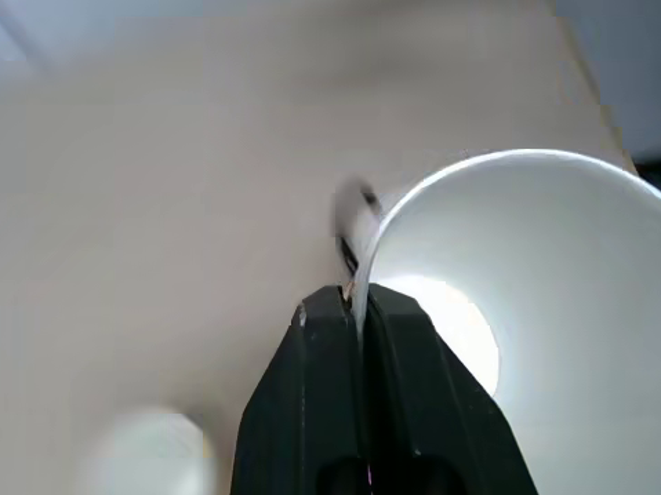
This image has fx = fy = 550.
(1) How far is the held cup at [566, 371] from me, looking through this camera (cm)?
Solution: 13.0 cm
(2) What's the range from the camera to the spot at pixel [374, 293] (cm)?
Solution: 8.7 cm
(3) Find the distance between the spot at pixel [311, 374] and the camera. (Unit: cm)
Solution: 6.7 cm
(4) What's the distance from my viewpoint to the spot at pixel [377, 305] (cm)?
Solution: 8.2 cm
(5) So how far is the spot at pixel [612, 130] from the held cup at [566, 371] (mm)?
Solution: 323 mm
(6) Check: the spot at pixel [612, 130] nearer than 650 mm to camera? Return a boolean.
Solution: true
